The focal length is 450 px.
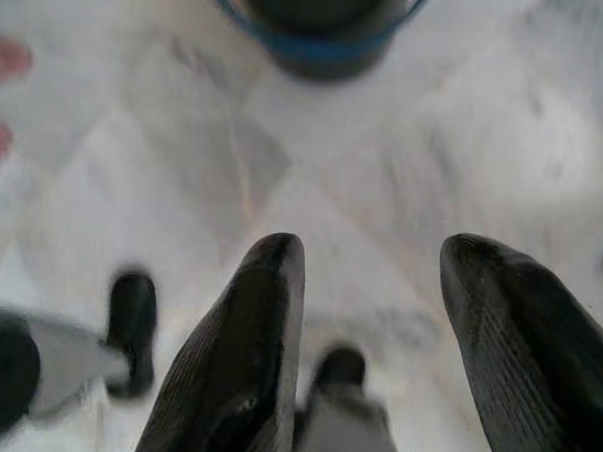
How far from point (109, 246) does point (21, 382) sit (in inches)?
14.72

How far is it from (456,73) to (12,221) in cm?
75.4

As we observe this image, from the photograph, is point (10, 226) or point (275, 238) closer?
point (275, 238)

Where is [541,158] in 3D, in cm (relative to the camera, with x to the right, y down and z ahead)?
(37.3, -10.4, 68.4)

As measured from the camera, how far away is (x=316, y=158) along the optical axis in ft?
2.294

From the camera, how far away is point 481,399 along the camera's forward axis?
3.13 inches

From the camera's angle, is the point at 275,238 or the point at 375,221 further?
the point at 375,221

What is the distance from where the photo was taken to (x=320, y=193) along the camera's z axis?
69.1 cm

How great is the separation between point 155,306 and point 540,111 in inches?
26.44

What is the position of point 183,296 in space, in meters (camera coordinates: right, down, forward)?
(-0.181, 0.107, 0.680)

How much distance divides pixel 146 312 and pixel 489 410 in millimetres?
640

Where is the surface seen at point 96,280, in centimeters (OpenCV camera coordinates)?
(-31.9, 8.5, 69.2)

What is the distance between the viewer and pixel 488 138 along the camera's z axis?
69.1cm

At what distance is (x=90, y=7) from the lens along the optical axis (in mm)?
803

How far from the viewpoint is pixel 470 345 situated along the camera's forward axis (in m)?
0.085

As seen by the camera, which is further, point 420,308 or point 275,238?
point 420,308

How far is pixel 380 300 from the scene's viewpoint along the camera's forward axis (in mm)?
662

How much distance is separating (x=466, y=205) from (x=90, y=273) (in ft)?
1.935

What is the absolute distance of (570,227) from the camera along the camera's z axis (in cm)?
67.0

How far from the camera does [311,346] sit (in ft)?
2.158

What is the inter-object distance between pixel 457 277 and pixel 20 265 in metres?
0.779
